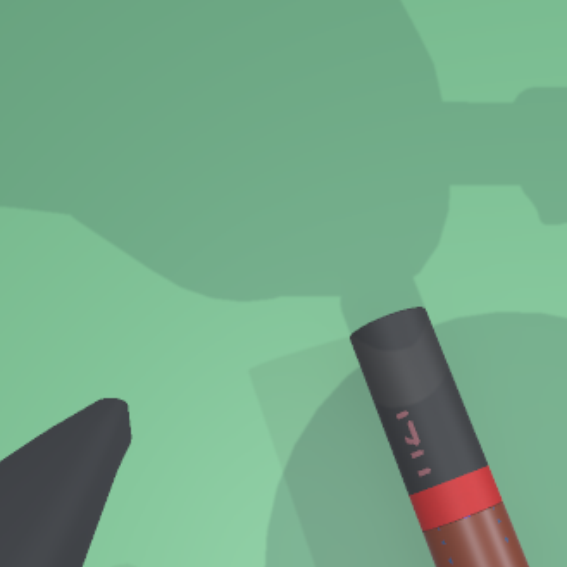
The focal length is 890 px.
How far away does the spot at (54,278) sit from the point where this was shot in m? Leave out the unit.
0.219
What distance separates the battery located at (443,466) from the camera in m? Leave out the unit.
0.182
What's the distance between the spot at (54,278) and the battery located at (443,466) in m? Leave out the unit.
0.103
Please report the distance between the lens and the spot at (345,176). (Unit: m) Leave out the unit.
0.218
From the camera's point of view, is the spot at (538,509) more than 0.1 m away?
Yes.
What depth would a depth sensor at the camera report for the spot at (500,166) in m? Leave out the unit.
0.214
The spot at (242,493): less than 0.4 m from camera?
Yes.
